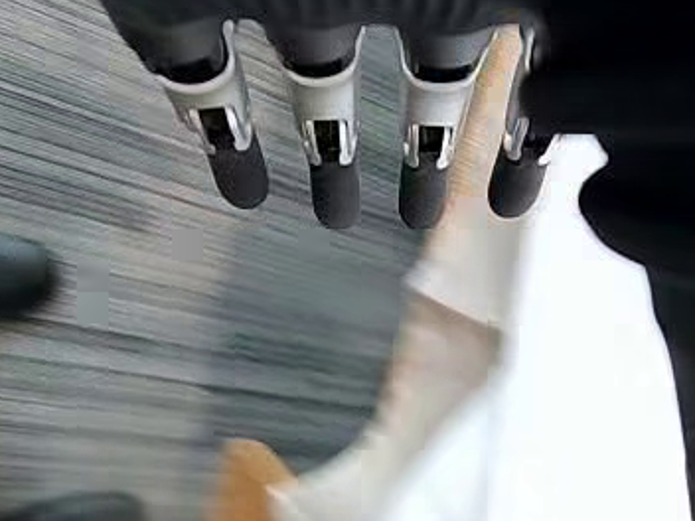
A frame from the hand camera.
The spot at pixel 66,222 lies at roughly 55 cm from the camera.
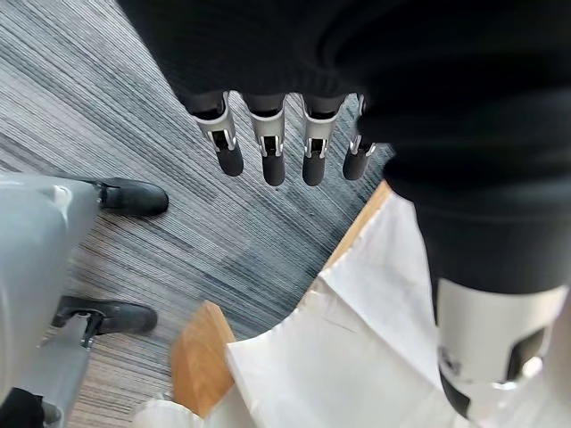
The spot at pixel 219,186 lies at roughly 59 cm from the camera.
